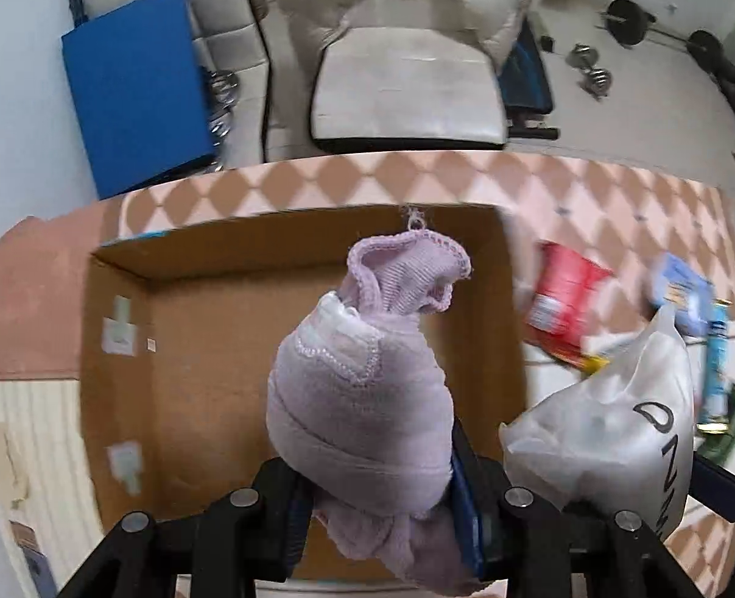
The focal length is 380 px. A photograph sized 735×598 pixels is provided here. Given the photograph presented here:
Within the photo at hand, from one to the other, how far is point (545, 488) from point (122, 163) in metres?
0.902

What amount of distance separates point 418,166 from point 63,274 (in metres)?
0.461

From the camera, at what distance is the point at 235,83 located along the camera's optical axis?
2.502 feet

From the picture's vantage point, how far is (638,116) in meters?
1.213

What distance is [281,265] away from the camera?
34.5 centimetres

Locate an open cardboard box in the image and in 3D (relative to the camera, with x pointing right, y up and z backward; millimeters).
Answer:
(194, 353), at (-171, -52, -338)

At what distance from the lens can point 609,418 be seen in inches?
3.78

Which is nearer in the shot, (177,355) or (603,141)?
(177,355)

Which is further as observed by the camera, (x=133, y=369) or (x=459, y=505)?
(x=133, y=369)

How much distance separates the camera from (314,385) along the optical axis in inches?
3.15

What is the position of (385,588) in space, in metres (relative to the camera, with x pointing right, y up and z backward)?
(0.016, -0.292, -0.295)

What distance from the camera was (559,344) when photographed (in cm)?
32.1

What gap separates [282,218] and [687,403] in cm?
26.3

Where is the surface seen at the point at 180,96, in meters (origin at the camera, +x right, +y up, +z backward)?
(-0.388, 0.427, -0.624)

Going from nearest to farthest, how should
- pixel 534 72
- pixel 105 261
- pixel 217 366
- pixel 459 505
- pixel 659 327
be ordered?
pixel 459 505 < pixel 659 327 < pixel 105 261 < pixel 217 366 < pixel 534 72

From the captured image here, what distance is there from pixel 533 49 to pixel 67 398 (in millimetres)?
1685

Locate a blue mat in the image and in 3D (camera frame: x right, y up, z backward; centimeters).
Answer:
(138, 105), at (-48.7, 42.2, -60.7)

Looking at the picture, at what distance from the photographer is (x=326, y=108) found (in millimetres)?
735

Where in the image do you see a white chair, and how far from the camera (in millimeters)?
(407, 92), 743 millimeters

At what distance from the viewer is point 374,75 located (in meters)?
0.755
